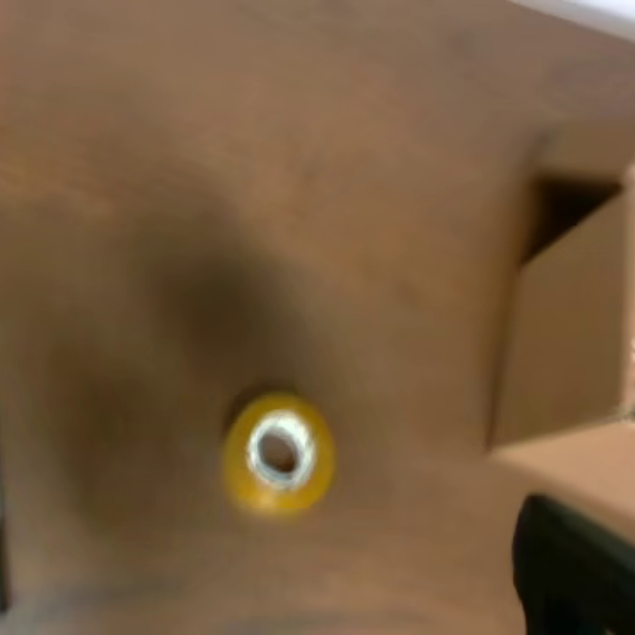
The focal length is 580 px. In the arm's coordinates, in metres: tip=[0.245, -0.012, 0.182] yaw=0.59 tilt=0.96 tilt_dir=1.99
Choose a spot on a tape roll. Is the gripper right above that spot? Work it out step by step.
Tape roll: pixel (279, 452)
Going straight down, the gripper lands at: (141, 581)
Gap right in the picture ≈ 0.064 m
Gap up in the picture ≈ 0.062 m
Picture right, in the arm's axes = (cos(yaw), sin(yaw)) = (cos(0.59), sin(0.59)) = (0.831, 0.556)
Picture up, in the arm's axes = (-sin(yaw), cos(yaw)) = (-0.556, 0.831)
Move = gap right × picture right + gap up × picture up = 0.064 × (0.831, 0.556) + 0.062 × (-0.556, 0.831) = (0.019, 0.087) m
Target = tip + move = (0.245, -0.012) + (0.019, 0.087) = (0.264, 0.075) m
Length of the move = √(0.019² + 0.087²) = 0.089 m
Lined up (within 0.02 m)? 0.089 ≥ 0.02, so no
